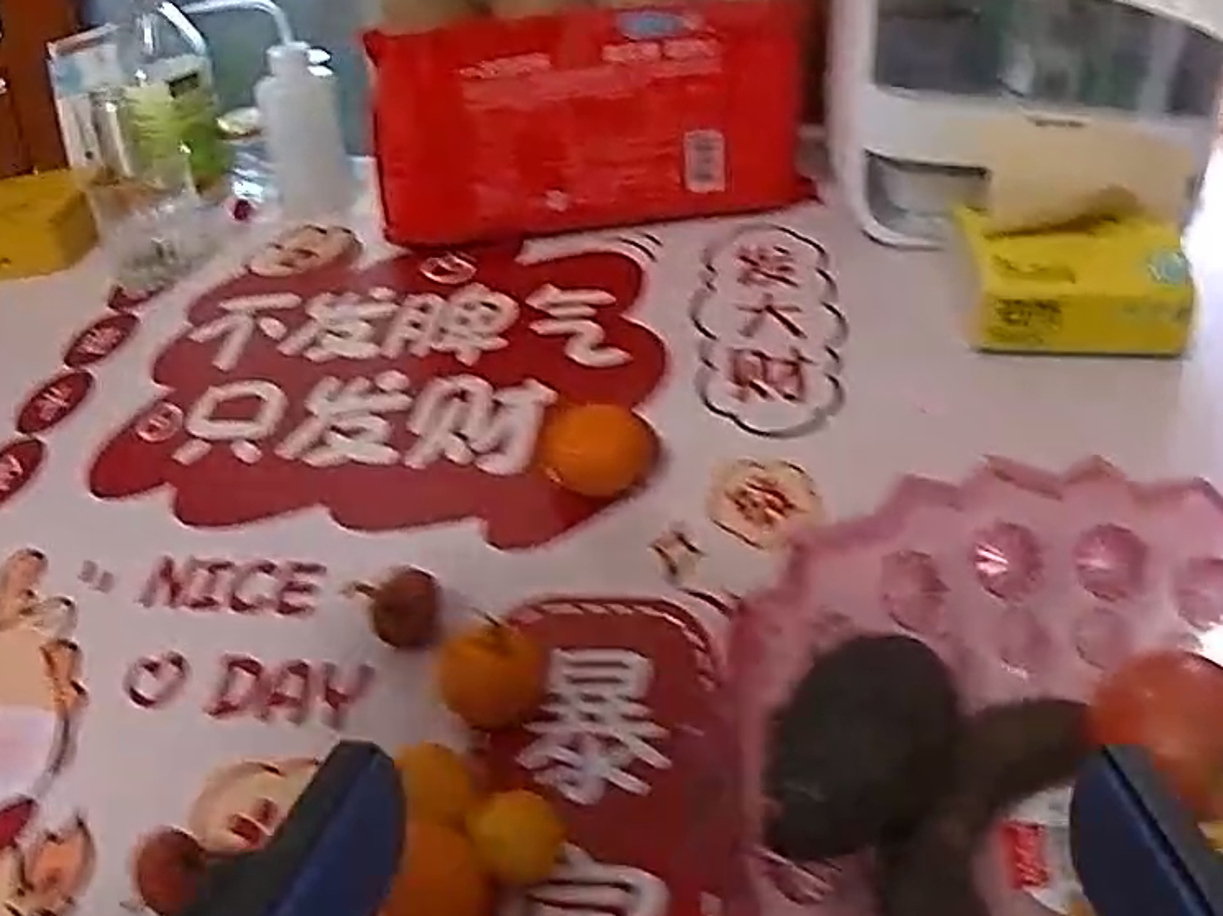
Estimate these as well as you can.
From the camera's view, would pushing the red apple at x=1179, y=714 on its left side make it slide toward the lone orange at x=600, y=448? no
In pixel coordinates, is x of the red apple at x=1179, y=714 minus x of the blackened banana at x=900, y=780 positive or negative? positive
